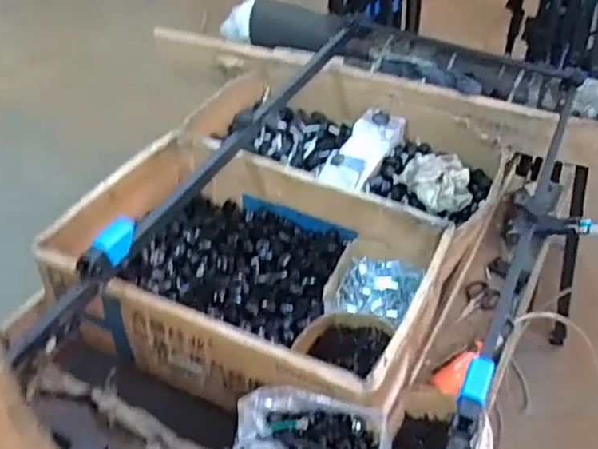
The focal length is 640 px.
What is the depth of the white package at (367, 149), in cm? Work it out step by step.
Endpoints: (392, 114), (331, 185)
Real span ≈ 18.3 cm
Span in pixels = √((392 − 331)² + (185 − 114)²) = 94 px
Distance = focal length × real span / span in pixels = 640 × 18.3 / 94 = 124.6 cm
